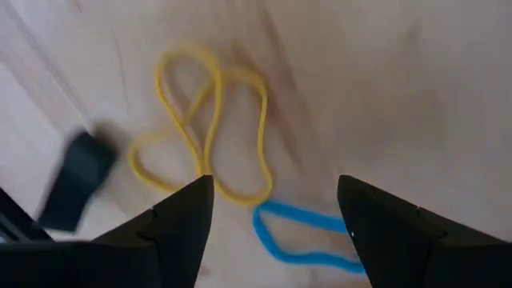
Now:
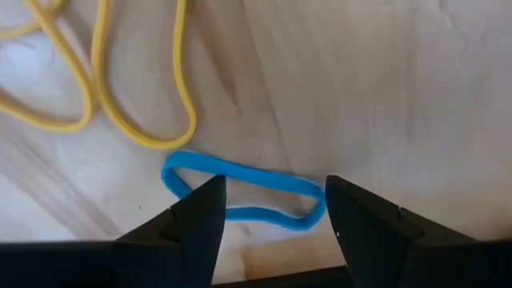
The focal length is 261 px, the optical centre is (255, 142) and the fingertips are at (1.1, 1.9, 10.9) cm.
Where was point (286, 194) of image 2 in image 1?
[343, 237]
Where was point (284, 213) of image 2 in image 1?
[344, 258]
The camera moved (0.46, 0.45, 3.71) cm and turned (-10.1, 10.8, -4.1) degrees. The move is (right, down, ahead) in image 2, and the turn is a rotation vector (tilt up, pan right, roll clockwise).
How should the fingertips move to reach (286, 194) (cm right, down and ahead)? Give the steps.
Match in image 1: (343, 237)
Lens distortion: small
Corrected for the turn = (343, 237) rotated by (10.1, -10.8, 4.1) degrees = (283, 189)
Parallax in y = 189 − 194 = -5 px, too small to triangulate
Depth by eye ≈ 11.7 cm
Right of the camera = (x − centre x) × depth ÷ focal length = (286 − 255) × 11.7 ÷ 261 = 1.4 cm
Down from the camera = (y − centre y) × depth ÷ focal length = (194 − 142) × 11.7 ÷ 261 = 2.3 cm
From the fingertips = (right, down, depth) − fingertips = (1.4, 2.3, 11.7) − (1.1, 1.9, 10.9) = (0.3, 0.4, 0.8) cm
Between the fingers? maybe
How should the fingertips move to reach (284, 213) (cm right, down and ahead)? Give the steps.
Match in image 1: (344, 258)
Lens distortion: small, but the shift is too small to rely on once the turn is undone
Depth by eye ≈ 12.4 cm
Right of the camera = (x − centre x) × depth ÷ focal length = (284 − 255) × 12.4 ÷ 261 = 1.4 cm
Down from the camera = (y − centre y) × depth ÷ focal length = (213 − 142) × 12.4 ÷ 261 = 3.4 cm
From the fingertips = (right, down, depth) − fingertips = (1.4, 3.4, 12.4) − (1.1, 1.9, 10.9) = (0.3, 1.5, 1.5) cm
Between the fingers? no
